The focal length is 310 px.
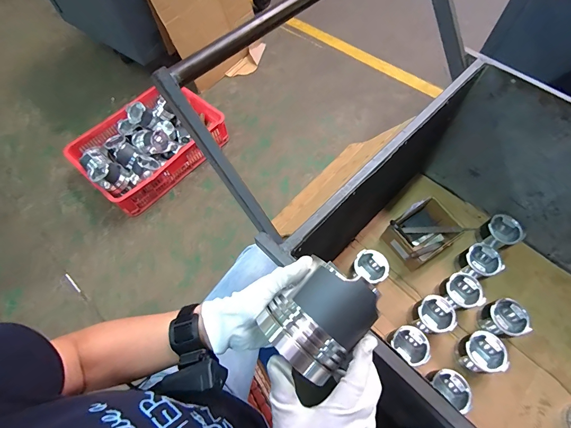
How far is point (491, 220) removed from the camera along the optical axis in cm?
96.4

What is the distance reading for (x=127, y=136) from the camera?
1420mm

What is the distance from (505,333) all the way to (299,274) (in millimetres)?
803

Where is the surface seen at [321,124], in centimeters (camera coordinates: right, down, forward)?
(18.3, -45.9, 156.5)

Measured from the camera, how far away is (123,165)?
1.347 meters

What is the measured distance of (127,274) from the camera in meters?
1.214

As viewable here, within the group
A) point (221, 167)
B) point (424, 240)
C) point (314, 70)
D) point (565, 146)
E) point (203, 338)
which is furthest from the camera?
point (314, 70)

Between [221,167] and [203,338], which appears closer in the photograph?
[203,338]

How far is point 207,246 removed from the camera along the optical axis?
49.69 inches

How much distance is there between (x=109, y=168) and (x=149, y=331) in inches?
40.00

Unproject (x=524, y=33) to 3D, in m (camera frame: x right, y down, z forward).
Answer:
(0.817, -0.618, 1.045)

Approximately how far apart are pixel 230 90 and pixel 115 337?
1.564 metres

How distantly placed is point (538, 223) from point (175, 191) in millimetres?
1363

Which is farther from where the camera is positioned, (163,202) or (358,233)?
(163,202)

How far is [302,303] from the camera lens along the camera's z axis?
0.322m

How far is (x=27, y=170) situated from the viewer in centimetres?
151.5

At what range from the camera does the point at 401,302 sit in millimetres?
916

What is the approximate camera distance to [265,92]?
1.689 metres

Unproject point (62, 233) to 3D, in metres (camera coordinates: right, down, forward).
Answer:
(-0.962, 0.086, 1.322)

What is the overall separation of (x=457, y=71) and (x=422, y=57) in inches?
55.27

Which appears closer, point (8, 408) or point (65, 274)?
point (8, 408)

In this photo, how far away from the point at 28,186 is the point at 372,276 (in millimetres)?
1672

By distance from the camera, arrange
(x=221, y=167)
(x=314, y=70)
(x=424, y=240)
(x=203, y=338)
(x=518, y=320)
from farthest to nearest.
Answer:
(x=314, y=70)
(x=424, y=240)
(x=518, y=320)
(x=221, y=167)
(x=203, y=338)
